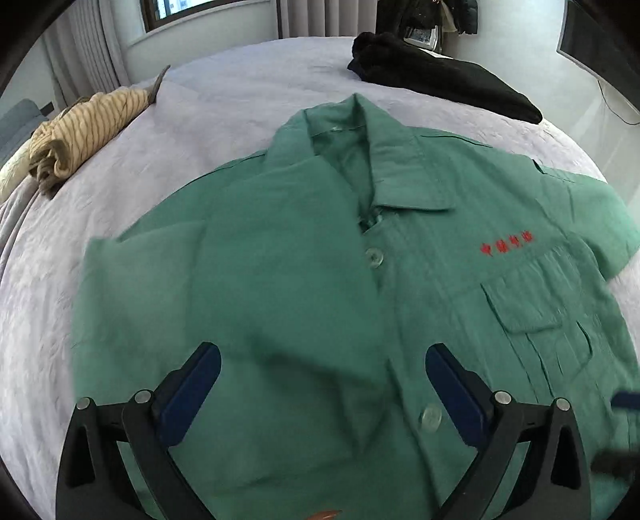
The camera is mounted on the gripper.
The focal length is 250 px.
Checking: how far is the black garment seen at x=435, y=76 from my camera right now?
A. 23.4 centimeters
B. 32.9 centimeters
B. 32.9 centimeters
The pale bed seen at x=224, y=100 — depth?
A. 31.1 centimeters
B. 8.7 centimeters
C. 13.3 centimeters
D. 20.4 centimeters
A. 31.1 centimeters
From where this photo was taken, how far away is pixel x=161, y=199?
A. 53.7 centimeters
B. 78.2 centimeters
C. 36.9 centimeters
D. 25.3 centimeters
D. 25.3 centimeters
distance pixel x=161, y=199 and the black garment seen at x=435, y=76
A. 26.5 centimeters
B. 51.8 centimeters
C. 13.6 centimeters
B. 51.8 centimeters
